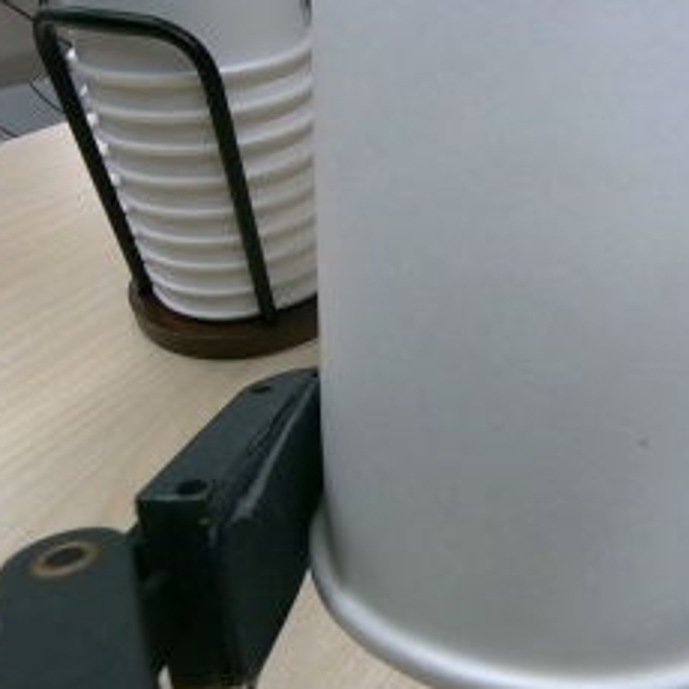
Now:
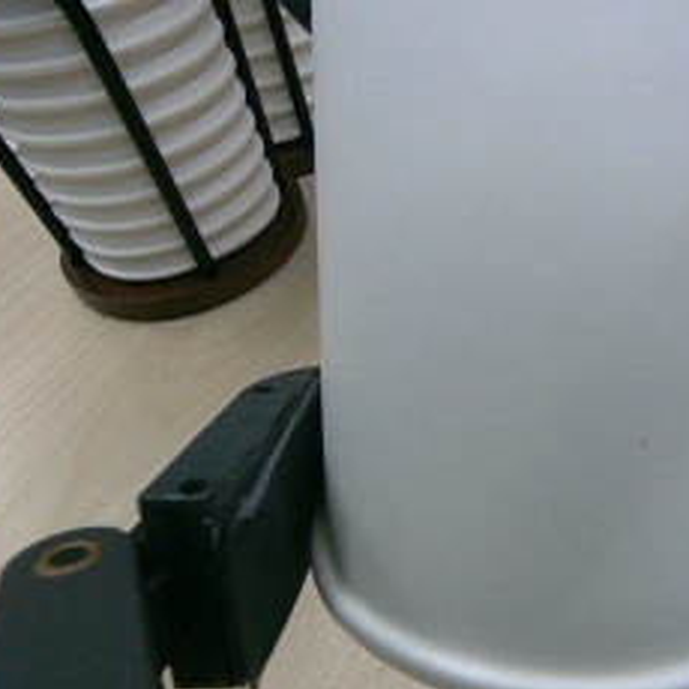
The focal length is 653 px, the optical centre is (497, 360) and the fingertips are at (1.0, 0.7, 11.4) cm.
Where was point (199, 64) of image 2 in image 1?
[302, 131]
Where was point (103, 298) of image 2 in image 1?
[163, 329]
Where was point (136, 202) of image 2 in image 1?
[217, 246]
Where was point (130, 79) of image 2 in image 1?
[241, 137]
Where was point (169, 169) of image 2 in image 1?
[255, 220]
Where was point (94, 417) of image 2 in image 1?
[139, 443]
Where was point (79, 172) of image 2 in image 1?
[171, 212]
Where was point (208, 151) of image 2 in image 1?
[294, 208]
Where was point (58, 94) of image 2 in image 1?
[172, 141]
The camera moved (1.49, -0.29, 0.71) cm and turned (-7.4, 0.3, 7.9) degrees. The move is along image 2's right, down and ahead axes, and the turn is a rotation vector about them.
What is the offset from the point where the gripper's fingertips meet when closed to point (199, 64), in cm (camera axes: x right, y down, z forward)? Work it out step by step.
Match in image 1: (302, 131)
Lens distortion: small
With the camera's turn undone = (302, 131) rotated by (7.4, -0.3, -7.9) degrees = (250, 63)
Parallax in x = 250 - 199 = 51 px
Pixels from centre = 250 - 497 = -247 px
Depth = (focal length × move right - pixels from centre × move ahead) / parallax = (653 × 1.49 - (-247) × 0.71) / 51 = (972.97 - (-175.37)) / 51 = 1148.34 / 51 = 22.5 cm
Right of the camera ≈ -10.4 cm
Down from the camera ≈ -10.3 cm
From the fingertips = (right, down, depth) - fingertips = (-10.4, -10.3, 22.5) - (1.0, 0.7, 11.4) = (-11.4, -11.0, 11.1) cm
Is that point where the fingertips would close? no
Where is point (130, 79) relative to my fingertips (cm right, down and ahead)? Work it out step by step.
Match in image 1: (241, 137)
Lens distortion: small
With the camera's turn undone = (241, 137) rotated by (7.4, -0.3, -7.9) degrees = (188, 78)
Parallax in x = 188 - 130 = 58 px
Pixels from centre = 188 - 497 = -309 px
Depth = (focal length × move right - pixels from centre × move ahead) / parallax = (653 × 1.49 - (-309) × 0.71) / 58 = (972.97 - (-219.39)) / 58 = 1192.36 / 58 = 20.6 cm
Right of the camera ≈ -11.8 cm
Down from the camera ≈ -8.9 cm
From the fingertips = (right, down, depth) - fingertips = (-11.8, -8.9, 20.6) - (1.0, 0.7, 11.4) = (-12.8, -9.6, 9.2) cm
Is that point where the fingertips would close? no
